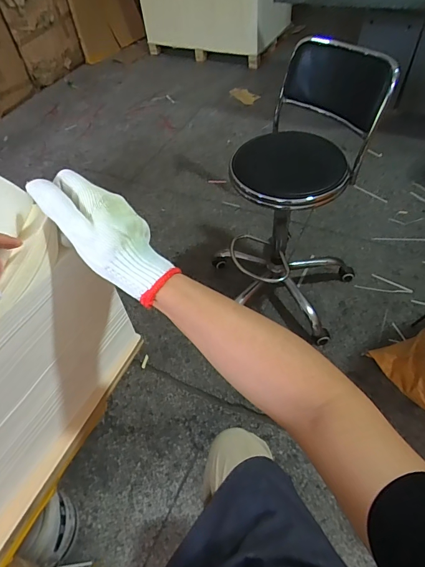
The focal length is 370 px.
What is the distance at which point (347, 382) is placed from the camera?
0.342 m

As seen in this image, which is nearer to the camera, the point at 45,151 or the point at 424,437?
the point at 424,437

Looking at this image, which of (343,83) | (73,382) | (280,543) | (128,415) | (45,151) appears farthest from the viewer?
(45,151)

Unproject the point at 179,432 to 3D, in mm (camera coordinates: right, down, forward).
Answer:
(-112, 502, 1236)

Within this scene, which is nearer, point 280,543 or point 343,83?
point 280,543

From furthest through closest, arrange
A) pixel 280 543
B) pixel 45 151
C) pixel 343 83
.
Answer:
pixel 45 151
pixel 343 83
pixel 280 543

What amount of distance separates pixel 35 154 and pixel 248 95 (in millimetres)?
1474

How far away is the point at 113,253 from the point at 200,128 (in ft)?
7.369

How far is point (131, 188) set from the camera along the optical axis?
198.3 cm

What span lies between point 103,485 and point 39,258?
3.505 feet

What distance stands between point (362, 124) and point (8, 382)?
1.016 metres

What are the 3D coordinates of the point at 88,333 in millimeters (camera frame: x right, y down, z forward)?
(-149, 60, 442)

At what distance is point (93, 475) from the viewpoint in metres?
1.174

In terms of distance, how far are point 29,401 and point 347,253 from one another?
1532 millimetres

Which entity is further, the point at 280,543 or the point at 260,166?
the point at 260,166

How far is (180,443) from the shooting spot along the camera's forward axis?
3.986 feet

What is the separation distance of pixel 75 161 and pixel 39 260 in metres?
2.097

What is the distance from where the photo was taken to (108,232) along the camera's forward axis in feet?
1.073

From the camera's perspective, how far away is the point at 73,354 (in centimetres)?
43.2

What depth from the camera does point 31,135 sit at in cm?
250.4

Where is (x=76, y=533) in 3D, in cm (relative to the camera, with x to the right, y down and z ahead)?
(-39.6, 72.6, 107.0)

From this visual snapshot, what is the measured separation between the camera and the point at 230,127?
227.9 cm

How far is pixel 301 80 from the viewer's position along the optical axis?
1.105 metres
